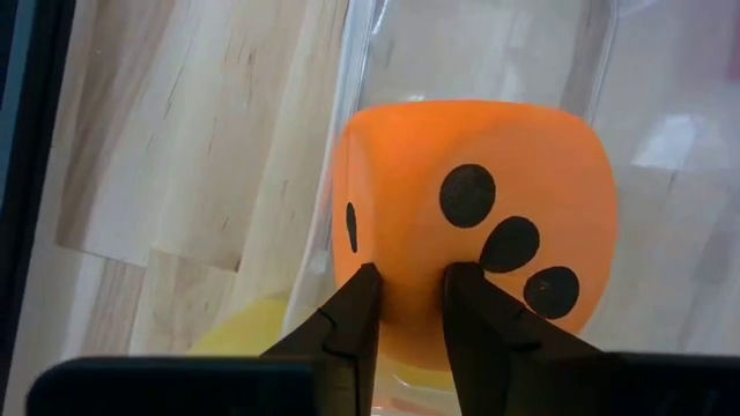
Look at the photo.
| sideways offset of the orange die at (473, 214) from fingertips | 0.6 inches to the right |
